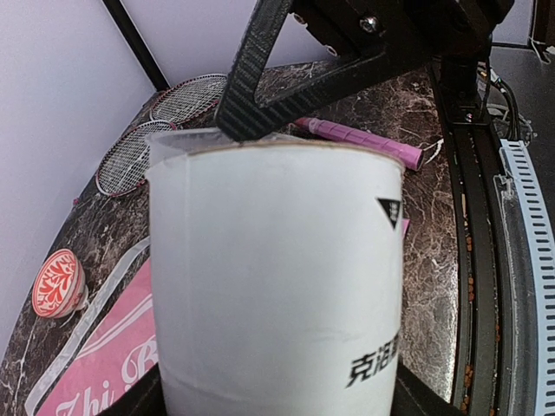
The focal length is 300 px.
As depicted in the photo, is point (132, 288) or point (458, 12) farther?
point (132, 288)

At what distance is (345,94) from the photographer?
98 mm

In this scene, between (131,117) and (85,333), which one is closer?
(85,333)

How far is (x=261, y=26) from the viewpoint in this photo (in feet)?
0.278

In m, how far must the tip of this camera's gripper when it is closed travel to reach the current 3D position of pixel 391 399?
0.040

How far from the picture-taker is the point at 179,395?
2.56 inches

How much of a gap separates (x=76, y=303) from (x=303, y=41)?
0.655 metres

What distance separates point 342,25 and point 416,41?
28 millimetres

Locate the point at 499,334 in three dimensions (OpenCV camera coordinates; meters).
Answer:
(0.221, 0.120, 0.209)

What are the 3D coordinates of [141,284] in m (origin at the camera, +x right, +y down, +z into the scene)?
(-0.165, 0.097, 0.351)

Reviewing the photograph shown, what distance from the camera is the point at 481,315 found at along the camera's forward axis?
0.224 meters

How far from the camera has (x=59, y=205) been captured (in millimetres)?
562

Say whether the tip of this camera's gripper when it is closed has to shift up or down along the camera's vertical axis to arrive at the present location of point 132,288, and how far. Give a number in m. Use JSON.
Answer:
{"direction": "down", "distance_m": 0.049}

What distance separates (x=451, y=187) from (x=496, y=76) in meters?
0.260

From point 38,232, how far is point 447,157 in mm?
766

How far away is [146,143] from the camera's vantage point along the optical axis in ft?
1.969

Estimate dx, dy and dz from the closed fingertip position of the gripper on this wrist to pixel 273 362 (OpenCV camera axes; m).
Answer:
(-0.002, -0.022, -0.036)

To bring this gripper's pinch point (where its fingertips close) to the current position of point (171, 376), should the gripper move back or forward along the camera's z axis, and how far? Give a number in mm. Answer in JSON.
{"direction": "back", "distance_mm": 24}

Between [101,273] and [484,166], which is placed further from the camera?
[101,273]

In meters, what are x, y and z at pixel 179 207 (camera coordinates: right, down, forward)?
(-0.021, 0.000, 0.065)

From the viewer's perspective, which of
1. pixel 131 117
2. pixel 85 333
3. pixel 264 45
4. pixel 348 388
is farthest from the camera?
pixel 131 117

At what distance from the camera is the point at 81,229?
50.2 cm

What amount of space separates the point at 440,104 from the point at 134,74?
2.581 ft

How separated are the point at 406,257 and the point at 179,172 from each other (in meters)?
0.282

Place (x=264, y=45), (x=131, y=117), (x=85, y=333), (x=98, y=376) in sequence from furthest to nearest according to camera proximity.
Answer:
(x=131, y=117) > (x=85, y=333) > (x=98, y=376) > (x=264, y=45)

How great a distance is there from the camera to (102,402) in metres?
0.056

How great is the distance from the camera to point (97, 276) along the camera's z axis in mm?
413
